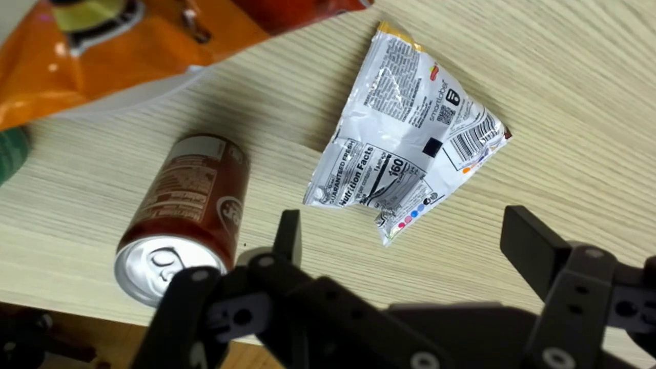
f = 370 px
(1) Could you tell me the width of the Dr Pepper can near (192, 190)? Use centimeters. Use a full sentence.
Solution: Width-wise, the Dr Pepper can near (192, 190) comes in at 5.6 centimeters.
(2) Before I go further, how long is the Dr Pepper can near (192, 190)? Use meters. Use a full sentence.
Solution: Judging from the image, the Dr Pepper can near (192, 190) is about 0.112 meters long.
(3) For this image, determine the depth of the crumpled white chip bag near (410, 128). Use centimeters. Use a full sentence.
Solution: The estimated depth of the crumpled white chip bag near (410, 128) from the camera is 24.3 centimeters.
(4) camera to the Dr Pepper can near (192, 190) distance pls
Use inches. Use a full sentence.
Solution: Along the camera's viewing axis, the Dr Pepper can near (192, 190) is 7.8 inches out.
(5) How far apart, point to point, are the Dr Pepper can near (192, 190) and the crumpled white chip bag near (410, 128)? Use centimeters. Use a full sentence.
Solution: From the Dr Pepper can near (192, 190) to the crumpled white chip bag near (410, 128) it is 13.8 centimeters.
